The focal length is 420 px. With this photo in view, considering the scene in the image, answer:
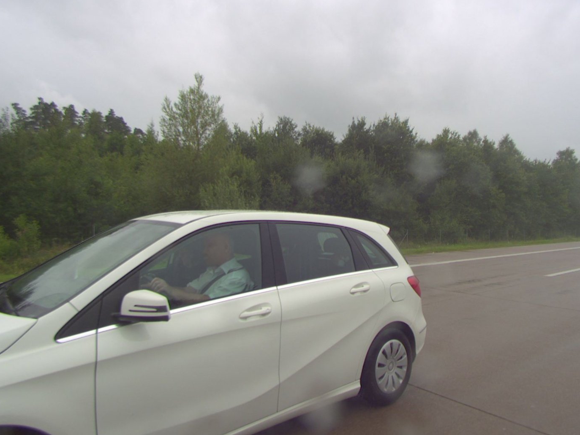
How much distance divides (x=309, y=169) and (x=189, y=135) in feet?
33.0

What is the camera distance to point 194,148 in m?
23.7

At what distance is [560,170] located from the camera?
2756 inches

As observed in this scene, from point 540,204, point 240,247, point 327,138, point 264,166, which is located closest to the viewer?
point 240,247

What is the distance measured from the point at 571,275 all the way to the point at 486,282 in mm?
3127

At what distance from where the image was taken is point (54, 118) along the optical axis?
22198 mm

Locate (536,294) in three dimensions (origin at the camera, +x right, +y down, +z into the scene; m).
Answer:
(4.93, 1.48, 8.21)

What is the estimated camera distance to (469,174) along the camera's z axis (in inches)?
1992

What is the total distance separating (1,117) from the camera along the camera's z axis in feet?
66.5

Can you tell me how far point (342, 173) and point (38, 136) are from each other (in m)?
23.5

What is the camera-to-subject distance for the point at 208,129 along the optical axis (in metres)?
25.6

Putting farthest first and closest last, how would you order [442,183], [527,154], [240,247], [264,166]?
[527,154], [442,183], [264,166], [240,247]

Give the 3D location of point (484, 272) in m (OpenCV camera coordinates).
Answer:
(5.47, 1.48, 11.60)

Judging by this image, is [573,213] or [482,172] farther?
[573,213]

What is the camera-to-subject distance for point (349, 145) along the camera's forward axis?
1967 inches

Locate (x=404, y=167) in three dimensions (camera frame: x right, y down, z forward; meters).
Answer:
(13.65, -5.78, 49.51)

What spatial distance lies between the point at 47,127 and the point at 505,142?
228 ft

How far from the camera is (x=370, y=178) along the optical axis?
36948 mm

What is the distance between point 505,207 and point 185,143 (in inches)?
1800

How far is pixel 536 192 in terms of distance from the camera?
64.4 meters

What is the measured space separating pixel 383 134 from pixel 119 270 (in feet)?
157

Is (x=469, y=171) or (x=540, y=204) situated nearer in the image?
(x=469, y=171)

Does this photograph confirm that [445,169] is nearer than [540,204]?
Yes
